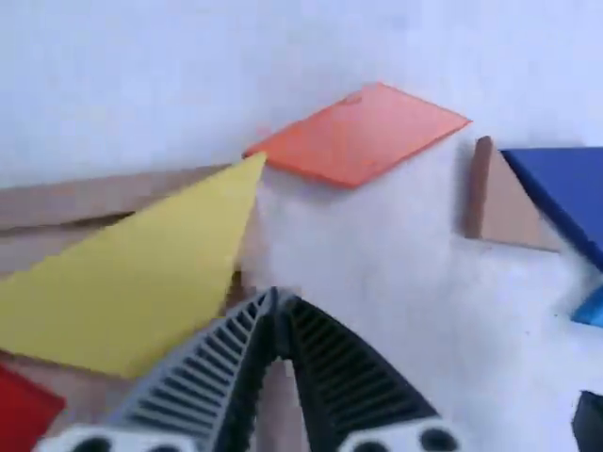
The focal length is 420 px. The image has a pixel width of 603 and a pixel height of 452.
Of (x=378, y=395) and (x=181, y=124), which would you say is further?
(x=181, y=124)

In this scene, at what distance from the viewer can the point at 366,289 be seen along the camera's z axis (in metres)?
0.138

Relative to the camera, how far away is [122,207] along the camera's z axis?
4.41 inches

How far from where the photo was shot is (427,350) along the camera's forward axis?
14.3cm

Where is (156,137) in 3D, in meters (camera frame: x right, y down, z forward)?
(-0.042, -0.026, 0.123)

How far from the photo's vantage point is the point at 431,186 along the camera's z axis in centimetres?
14.2

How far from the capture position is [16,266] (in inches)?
4.40

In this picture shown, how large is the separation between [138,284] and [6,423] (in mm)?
46

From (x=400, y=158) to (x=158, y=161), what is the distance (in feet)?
0.236

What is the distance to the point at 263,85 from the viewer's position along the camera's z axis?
0.129 metres

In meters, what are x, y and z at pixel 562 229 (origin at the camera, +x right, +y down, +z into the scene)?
(0.093, 0.001, 0.152)

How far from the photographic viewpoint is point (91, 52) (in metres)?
0.119

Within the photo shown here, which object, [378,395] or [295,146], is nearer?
[378,395]

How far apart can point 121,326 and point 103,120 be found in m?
0.057

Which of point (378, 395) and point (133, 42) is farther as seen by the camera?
point (133, 42)

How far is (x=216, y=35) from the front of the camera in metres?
0.126

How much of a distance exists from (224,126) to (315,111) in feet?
0.094
